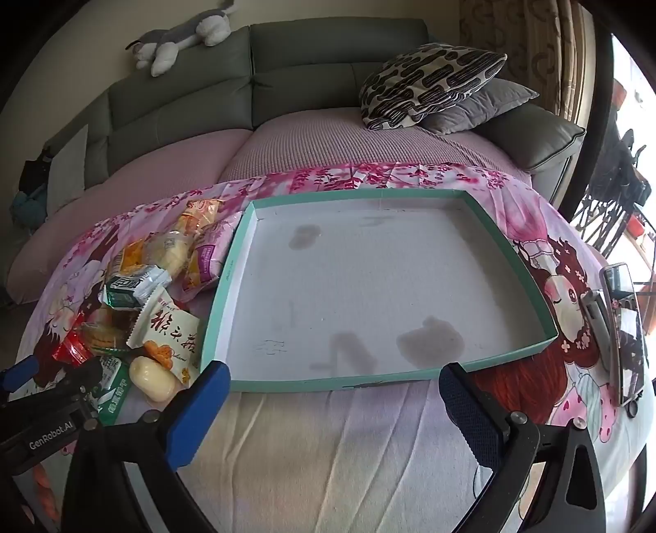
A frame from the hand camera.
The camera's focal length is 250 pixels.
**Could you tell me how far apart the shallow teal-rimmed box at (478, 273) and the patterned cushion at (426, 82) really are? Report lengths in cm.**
49.9

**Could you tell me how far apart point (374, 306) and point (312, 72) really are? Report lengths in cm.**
97.8

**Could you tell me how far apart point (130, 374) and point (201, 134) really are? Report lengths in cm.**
99.1

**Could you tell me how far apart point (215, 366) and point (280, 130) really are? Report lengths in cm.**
70.2

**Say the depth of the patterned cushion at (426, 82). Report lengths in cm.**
40.8

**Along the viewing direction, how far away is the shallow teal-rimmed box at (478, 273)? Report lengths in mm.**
236

